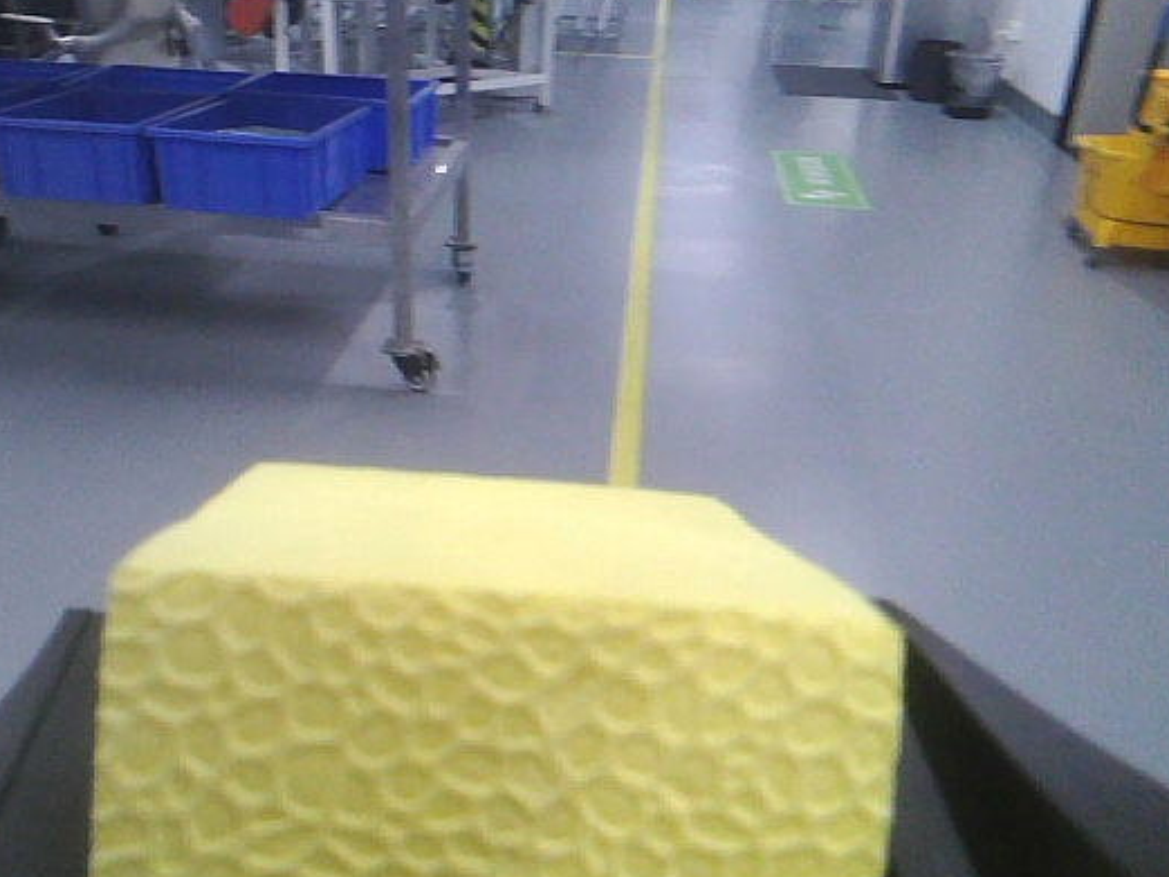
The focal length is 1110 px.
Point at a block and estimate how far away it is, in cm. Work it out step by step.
Location: (420, 712)
Endpoints: (99, 708), (898, 708)
Size in the image = 898 − 99 = 799 px
Real size ≈ 5.3 cm
Distance = focal length × real size / size in the image = 1110 × 5.3 / 799 = 7.4 cm
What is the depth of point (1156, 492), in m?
2.093
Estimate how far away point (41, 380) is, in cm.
244.8
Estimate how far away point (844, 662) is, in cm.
7.3
